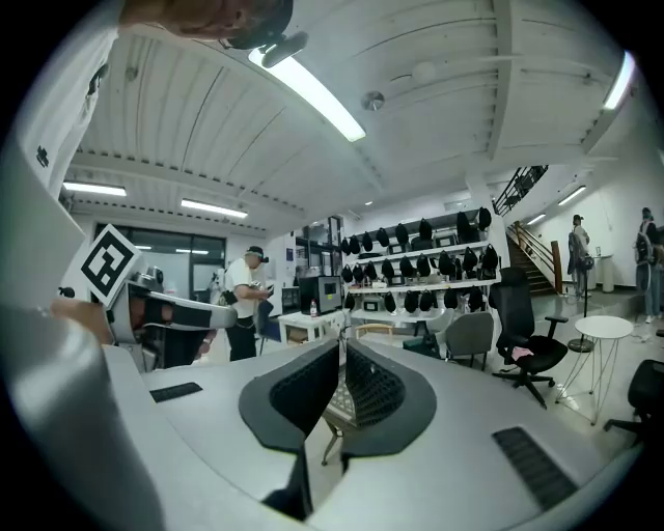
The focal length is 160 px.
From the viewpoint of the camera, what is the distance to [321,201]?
321.6 cm

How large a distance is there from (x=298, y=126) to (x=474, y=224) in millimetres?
2287

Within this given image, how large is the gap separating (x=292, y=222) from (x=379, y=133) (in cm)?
300.4

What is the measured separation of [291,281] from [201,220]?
328.4 cm

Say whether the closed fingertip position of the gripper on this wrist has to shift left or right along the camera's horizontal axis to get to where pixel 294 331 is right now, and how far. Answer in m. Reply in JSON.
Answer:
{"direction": "left", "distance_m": 0.571}

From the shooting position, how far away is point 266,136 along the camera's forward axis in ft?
4.768

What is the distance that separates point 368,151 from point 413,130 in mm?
658

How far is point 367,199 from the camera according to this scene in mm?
2799

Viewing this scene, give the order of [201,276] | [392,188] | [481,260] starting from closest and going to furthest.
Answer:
[481,260], [392,188], [201,276]

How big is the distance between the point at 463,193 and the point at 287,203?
6.564 m

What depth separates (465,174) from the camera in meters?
1.862

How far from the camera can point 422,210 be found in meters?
5.998

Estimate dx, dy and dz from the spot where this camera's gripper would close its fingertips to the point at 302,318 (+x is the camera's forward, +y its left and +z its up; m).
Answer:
(1.594, 0.398, -0.581)

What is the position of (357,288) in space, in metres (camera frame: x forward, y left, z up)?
(2.252, -0.282, -0.373)

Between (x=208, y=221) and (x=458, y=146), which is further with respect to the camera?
(x=208, y=221)

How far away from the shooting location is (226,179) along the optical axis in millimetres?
2071

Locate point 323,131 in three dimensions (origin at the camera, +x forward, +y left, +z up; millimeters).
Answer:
(1345, 156, 1379)

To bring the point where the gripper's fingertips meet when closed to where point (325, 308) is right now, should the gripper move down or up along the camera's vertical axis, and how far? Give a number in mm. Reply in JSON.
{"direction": "down", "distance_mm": 484}

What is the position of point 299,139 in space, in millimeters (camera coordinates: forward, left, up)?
(1588, 472, 1510)

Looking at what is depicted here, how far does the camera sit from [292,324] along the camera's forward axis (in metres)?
1.666

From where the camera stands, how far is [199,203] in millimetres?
2051

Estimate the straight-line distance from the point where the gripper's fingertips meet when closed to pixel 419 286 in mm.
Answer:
1872

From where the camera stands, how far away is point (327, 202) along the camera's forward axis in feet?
10.637

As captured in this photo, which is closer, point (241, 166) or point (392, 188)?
point (241, 166)

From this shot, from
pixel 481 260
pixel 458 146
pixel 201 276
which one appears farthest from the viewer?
pixel 201 276

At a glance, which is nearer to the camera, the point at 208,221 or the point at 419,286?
the point at 419,286

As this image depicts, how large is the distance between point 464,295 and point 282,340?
2.244 metres
